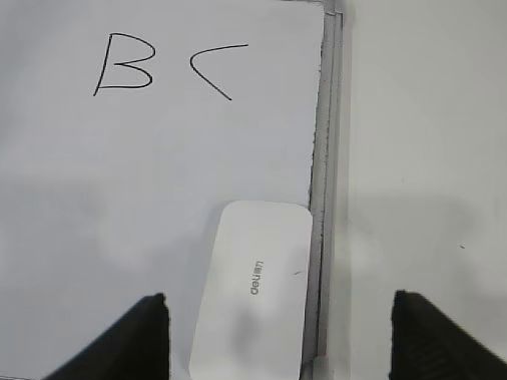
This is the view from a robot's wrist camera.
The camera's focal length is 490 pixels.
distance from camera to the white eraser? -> 27.6 centimeters
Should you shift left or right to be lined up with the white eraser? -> left
